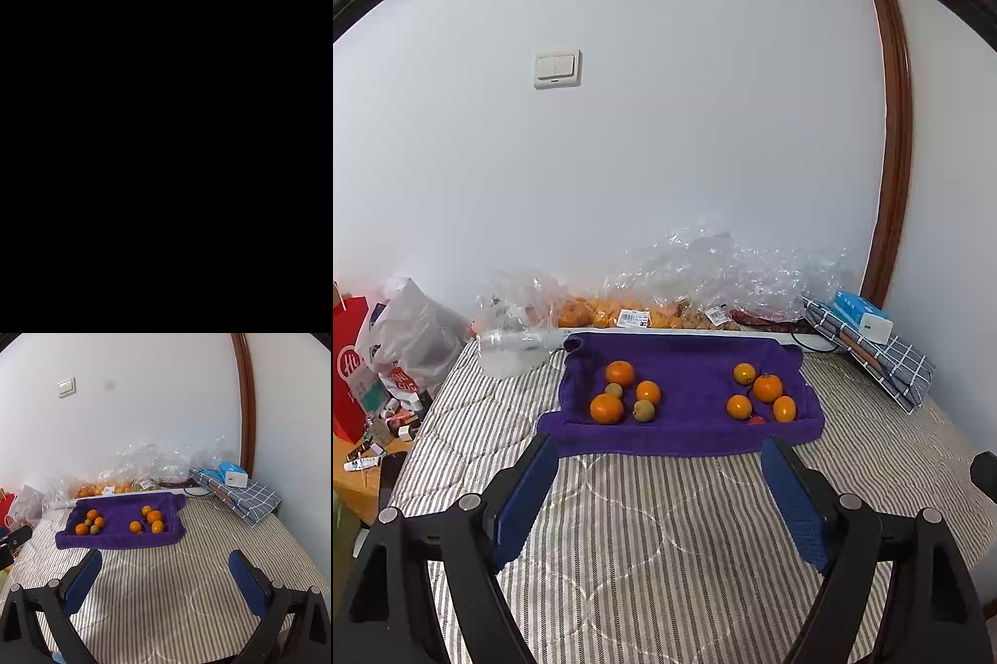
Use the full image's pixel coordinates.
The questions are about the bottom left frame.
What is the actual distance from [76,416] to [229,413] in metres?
0.69

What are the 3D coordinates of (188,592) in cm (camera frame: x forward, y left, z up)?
(26.4, -4.4, -18.1)

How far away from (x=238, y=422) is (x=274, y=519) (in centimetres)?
47.6

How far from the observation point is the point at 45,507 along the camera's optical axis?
445 mm

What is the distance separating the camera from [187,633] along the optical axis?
19.0 cm

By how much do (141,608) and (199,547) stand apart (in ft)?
0.66

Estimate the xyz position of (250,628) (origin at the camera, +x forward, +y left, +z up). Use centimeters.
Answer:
(17.3, -15.1, -22.5)

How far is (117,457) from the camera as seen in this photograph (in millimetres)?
652

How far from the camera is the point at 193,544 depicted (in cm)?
37.5

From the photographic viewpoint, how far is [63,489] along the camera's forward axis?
515mm

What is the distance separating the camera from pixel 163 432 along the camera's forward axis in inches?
24.92

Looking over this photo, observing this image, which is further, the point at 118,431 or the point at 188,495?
the point at 118,431

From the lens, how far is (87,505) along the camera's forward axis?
534mm

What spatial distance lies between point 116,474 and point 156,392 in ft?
1.30

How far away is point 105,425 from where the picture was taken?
0.59 m

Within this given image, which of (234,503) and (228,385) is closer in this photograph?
(234,503)

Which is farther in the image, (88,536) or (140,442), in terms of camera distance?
(140,442)

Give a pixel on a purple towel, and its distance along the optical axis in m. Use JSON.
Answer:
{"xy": [122, 540], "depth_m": 0.368}
